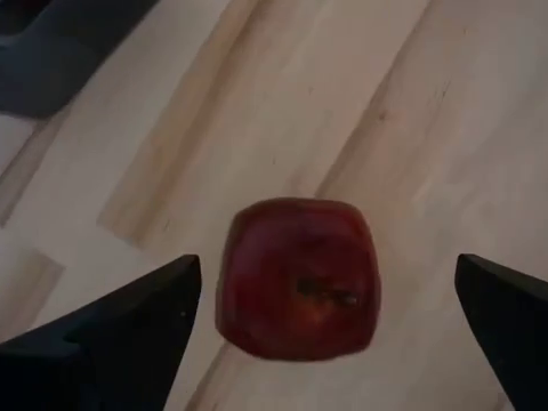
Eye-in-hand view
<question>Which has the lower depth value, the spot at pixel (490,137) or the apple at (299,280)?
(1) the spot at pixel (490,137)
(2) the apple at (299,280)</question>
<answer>(2)</answer>
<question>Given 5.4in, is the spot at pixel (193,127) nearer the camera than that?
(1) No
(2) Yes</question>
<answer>(1)</answer>
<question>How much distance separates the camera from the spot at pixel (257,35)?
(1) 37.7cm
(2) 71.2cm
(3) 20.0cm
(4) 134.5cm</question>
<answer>(3)</answer>
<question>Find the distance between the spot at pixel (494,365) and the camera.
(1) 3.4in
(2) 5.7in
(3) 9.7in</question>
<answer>(1)</answer>
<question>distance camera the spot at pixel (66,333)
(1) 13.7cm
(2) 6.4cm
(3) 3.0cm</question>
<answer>(2)</answer>
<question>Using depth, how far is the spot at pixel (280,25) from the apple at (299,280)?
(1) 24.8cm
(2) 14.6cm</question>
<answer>(2)</answer>
